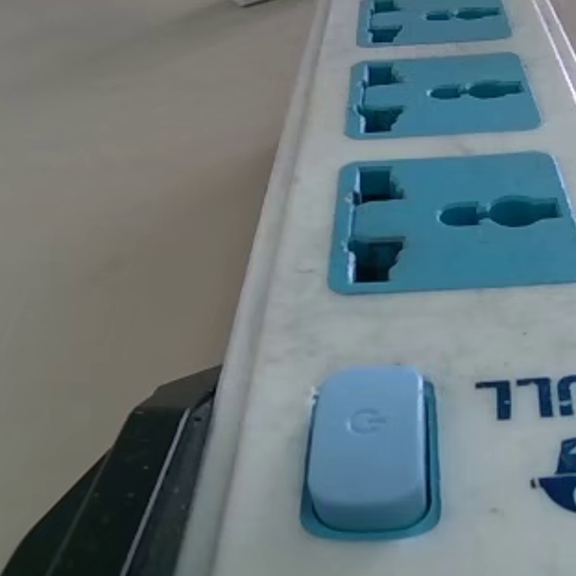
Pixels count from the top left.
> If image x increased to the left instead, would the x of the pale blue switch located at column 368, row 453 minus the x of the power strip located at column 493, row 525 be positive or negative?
positive
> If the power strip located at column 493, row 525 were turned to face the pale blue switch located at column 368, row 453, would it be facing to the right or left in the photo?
left
